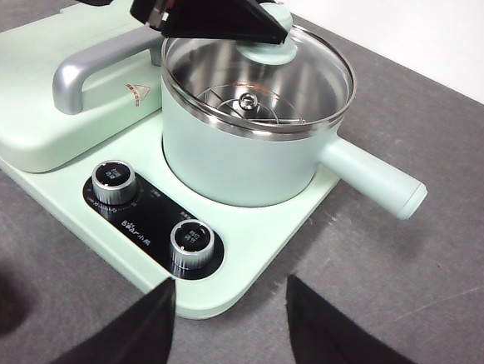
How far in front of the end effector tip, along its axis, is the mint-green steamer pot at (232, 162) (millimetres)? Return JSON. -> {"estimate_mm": 171}
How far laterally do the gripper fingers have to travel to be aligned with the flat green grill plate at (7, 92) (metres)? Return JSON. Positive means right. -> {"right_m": -0.192}
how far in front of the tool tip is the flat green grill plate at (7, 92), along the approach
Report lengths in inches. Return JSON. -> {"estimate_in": 9.1}
